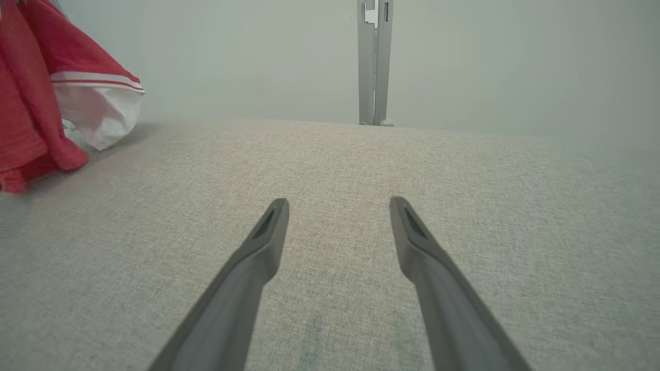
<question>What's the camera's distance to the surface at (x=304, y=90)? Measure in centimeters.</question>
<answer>54.6 centimeters</answer>
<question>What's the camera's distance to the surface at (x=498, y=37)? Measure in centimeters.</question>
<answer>37.9 centimeters</answer>
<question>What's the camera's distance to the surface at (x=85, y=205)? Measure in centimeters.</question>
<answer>25.8 centimeters</answer>
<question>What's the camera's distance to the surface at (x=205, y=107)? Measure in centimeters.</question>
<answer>68.0 centimeters</answer>
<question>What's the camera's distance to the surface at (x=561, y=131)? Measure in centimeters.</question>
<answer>41.6 centimeters</answer>
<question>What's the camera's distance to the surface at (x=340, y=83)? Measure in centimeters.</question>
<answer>50.9 centimeters</answer>
